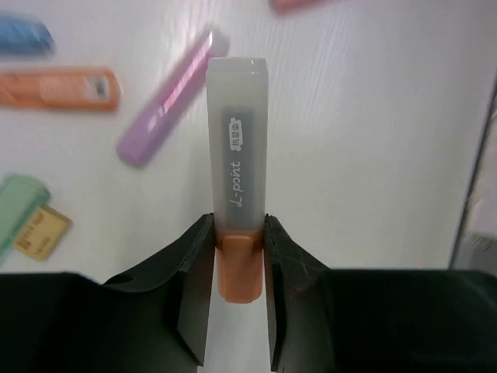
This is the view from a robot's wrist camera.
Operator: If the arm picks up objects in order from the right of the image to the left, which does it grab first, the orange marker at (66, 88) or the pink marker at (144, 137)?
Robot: The pink marker.
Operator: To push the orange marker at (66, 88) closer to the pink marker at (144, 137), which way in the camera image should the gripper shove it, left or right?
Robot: Right.
